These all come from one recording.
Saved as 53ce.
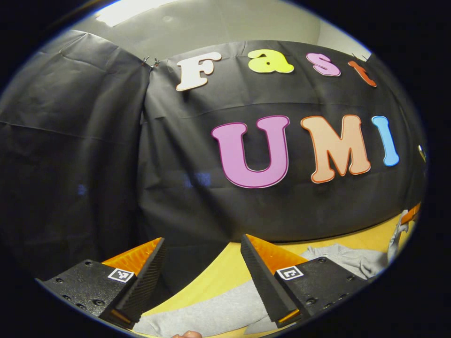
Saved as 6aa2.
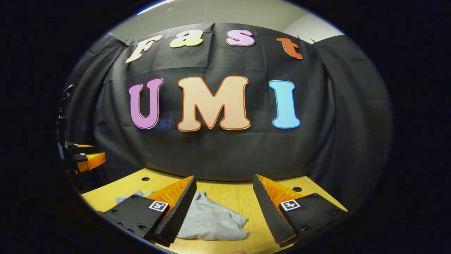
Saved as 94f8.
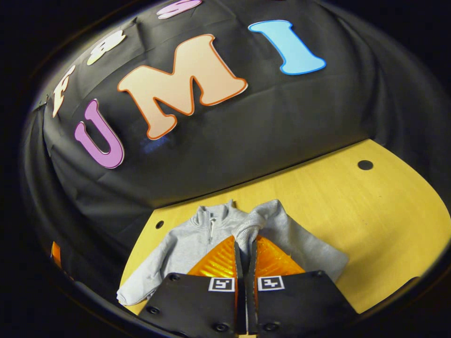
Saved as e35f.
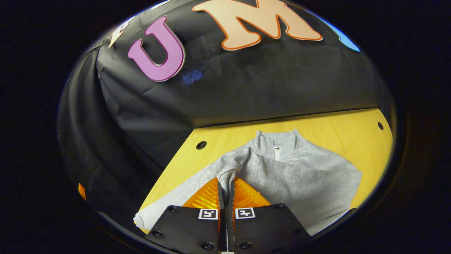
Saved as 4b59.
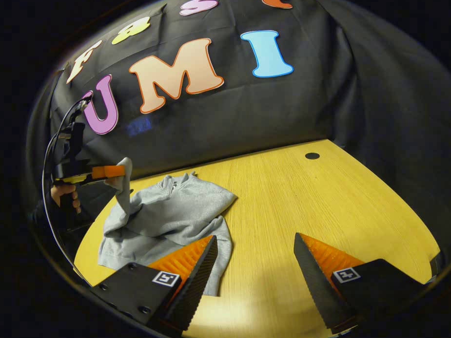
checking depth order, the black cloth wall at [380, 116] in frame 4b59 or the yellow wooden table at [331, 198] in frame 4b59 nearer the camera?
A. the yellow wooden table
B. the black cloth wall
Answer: A. the yellow wooden table
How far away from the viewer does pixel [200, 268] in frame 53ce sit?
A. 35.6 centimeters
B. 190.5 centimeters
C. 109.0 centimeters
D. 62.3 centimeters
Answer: D. 62.3 centimeters
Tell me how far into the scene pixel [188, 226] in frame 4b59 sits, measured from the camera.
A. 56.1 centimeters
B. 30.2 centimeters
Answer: B. 30.2 centimeters
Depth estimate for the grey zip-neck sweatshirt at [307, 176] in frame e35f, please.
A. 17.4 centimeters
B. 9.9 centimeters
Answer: A. 17.4 centimeters
